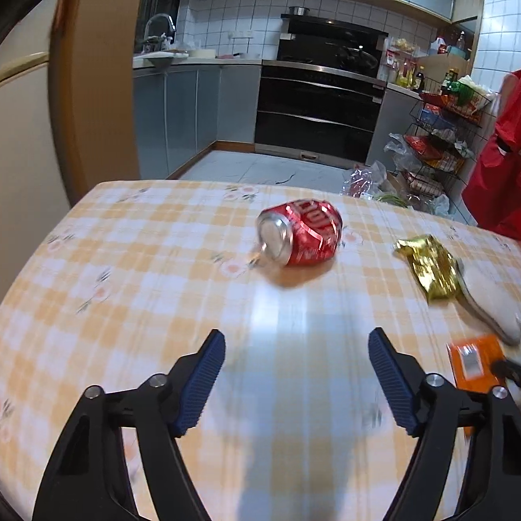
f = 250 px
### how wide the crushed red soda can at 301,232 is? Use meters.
0.105 meters or so.

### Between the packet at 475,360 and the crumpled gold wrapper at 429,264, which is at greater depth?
The crumpled gold wrapper.

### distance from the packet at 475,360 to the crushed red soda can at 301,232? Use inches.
Best guess: 10.1 inches.

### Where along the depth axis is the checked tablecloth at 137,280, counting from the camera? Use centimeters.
The depth is 24.4 centimeters.

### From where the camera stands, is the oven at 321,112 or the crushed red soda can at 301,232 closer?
The crushed red soda can is nearer.

